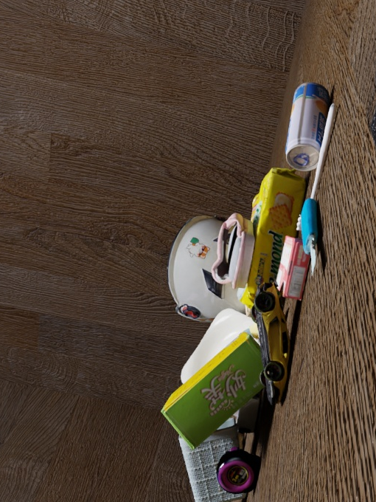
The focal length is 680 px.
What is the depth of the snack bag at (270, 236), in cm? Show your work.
Edges: (283, 168), (250, 308)
Physical size ~ 23.8 cm
Size in the image = sqrt((283 - 250)**2 + (308 - 168)**2) = 144 px
Distance from the camera = focal length * physical size / size in the image = 680 * 23.8 / 144 = 112.4 cm
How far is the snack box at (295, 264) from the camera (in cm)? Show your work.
Edges: (299, 238), (286, 298)
Physical size ~ 8.3 cm
Size in the image = sqrt((299 - 286)**2 + (298 - 238)**2) = 61 px
Distance from the camera = focal length * physical size / size in the image = 680 * 8.3 / 61 = 92.5 cm
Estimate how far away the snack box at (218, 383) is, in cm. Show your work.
Edges: (173, 427), (260, 351)
Physical size ~ 17.0 cm
Size in the image = sqrt((260 - 173)**2 + (427 - 351)**2) = 116 px
Distance from the camera = focal length * physical size / size in the image = 680 * 17.0 / 116 = 99.7 cm
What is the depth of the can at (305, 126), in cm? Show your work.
Edges: (315, 82), (297, 170)
Physical size ~ 12.7 cm
Size in the image = sqrt((315 - 297)**2 + (170 - 82)**2) = 90 px
Distance from the camera = focal length * physical size / size in the image = 680 * 12.7 / 90 = 96.0 cm
